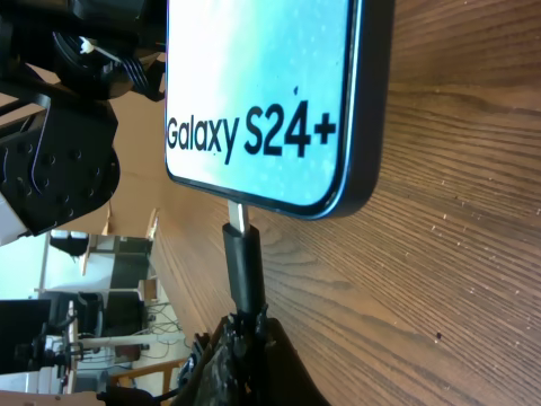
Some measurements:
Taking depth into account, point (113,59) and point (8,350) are 368.5 cm apart.
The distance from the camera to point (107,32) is 15.0 cm.
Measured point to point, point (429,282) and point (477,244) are 4.1 cm apart.
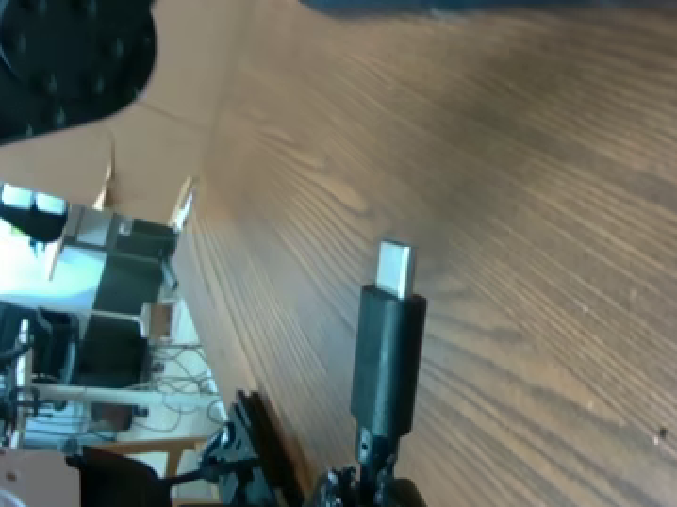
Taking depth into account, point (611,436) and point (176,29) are 76.9 cm apart.
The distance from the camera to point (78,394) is 348.3 cm.
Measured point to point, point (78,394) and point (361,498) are 377.4 cm apart.
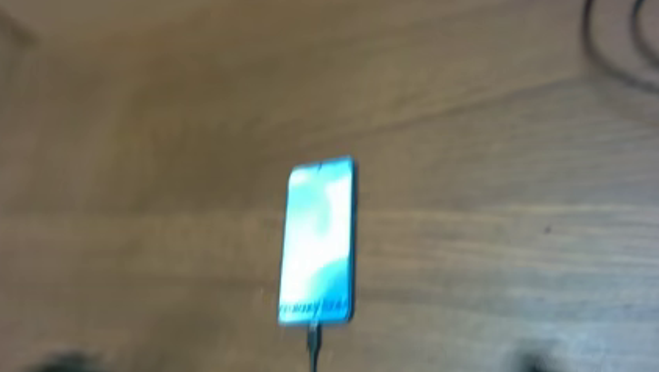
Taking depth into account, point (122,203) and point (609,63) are 56.7 cm apart.
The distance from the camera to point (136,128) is 70.8 cm.
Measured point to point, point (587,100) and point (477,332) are 21.0 cm apart.
